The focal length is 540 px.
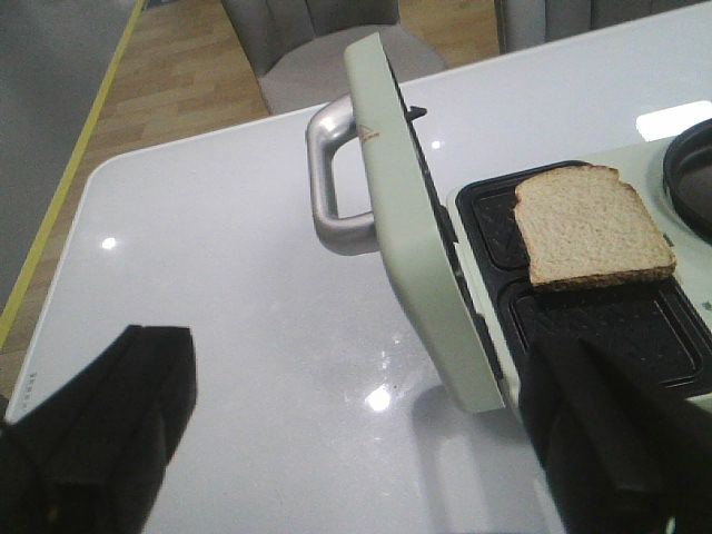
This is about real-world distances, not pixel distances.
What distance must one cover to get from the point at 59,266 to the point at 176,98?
210.4 centimetres

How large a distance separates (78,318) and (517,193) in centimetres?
48.9

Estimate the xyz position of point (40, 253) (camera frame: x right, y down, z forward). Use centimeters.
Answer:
(-118.6, 4.0, 206.2)

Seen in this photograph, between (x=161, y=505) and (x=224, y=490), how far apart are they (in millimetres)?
53

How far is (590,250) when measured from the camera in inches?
17.46

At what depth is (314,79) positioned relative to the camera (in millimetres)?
1460

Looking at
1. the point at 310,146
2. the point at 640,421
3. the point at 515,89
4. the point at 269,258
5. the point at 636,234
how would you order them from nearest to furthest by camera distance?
the point at 640,421 < the point at 310,146 < the point at 636,234 < the point at 269,258 < the point at 515,89

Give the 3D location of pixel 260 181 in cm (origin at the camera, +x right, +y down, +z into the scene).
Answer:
(-12.6, -7.9, 71.3)

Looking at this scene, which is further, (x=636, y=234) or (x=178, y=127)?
(x=178, y=127)

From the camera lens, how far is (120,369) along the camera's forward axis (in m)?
0.090

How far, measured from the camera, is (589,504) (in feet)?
0.257

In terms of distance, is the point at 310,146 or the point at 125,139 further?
the point at 125,139

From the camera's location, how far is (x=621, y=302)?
1.390ft

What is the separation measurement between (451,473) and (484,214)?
232 mm

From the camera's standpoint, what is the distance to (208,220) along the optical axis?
26.87 inches

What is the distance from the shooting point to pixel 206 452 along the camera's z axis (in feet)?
1.544

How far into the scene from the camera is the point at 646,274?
0.421 m

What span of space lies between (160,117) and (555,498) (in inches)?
104.82

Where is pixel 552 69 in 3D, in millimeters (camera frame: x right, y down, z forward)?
(265, -234, 744)

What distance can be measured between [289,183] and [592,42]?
1.528 ft

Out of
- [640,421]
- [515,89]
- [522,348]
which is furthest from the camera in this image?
[515,89]

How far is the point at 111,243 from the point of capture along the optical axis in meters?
0.691

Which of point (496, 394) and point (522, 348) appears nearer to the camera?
point (496, 394)
